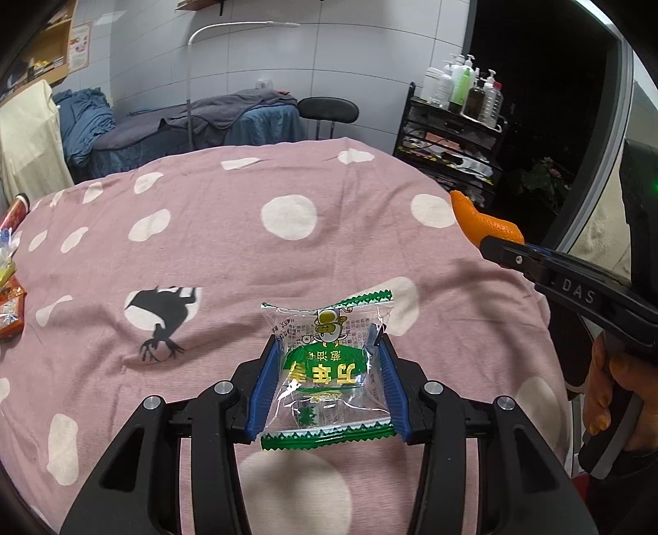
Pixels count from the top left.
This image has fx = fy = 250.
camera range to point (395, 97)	1.025 m.
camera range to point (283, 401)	0.100 m.
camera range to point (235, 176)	0.347 m.
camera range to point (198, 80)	1.171 m.
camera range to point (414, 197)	0.329 m.
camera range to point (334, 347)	0.117 m.
